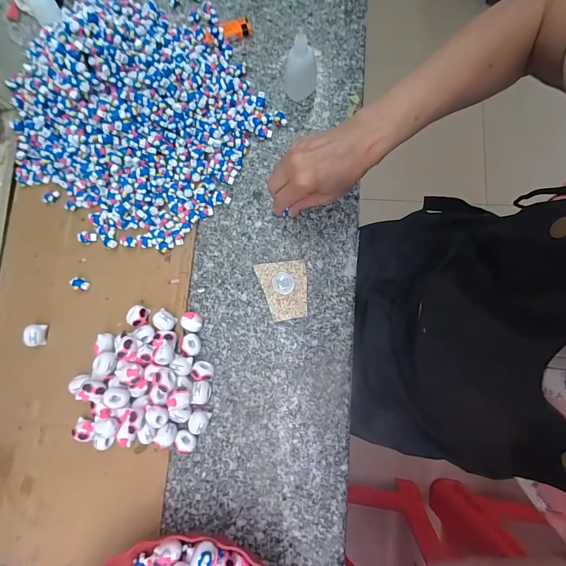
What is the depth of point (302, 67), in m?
0.388
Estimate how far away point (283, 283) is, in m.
0.386
